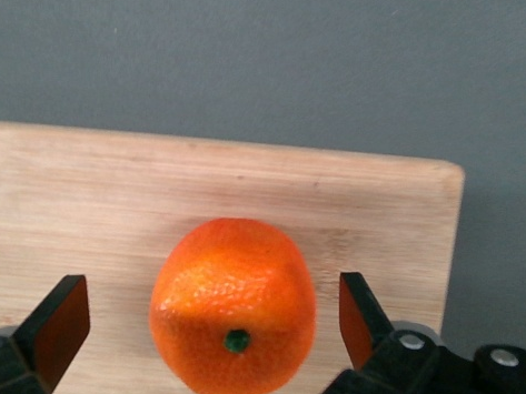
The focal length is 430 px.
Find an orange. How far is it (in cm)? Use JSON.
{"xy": [234, 306], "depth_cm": 15.1}
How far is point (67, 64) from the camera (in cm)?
21.1
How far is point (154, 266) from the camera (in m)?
0.210
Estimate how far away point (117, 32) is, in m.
0.209
